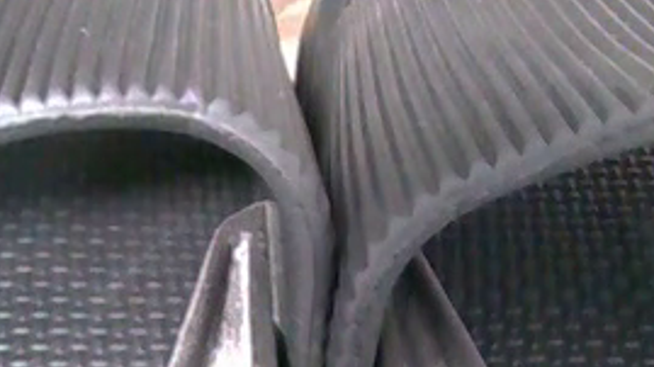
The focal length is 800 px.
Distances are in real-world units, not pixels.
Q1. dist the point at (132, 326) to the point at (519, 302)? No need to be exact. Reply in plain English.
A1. Close to 7 cm.

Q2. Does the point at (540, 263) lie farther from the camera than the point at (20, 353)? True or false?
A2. True.

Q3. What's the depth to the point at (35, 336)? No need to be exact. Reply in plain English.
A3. I'd estimate 14 cm.

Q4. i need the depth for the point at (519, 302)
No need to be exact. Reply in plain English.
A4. 15 cm from the camera.

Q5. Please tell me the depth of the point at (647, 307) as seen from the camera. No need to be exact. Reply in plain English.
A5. Estimated at 16 cm.

